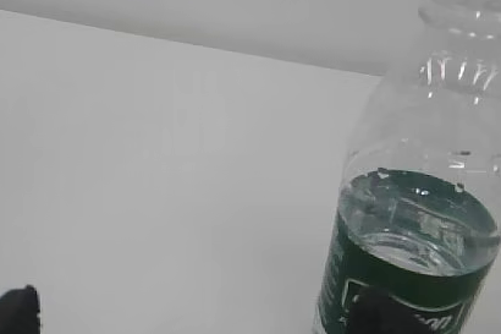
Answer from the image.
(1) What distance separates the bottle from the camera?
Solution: 19.2 centimetres.
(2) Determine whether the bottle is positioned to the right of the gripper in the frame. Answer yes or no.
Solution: Yes.
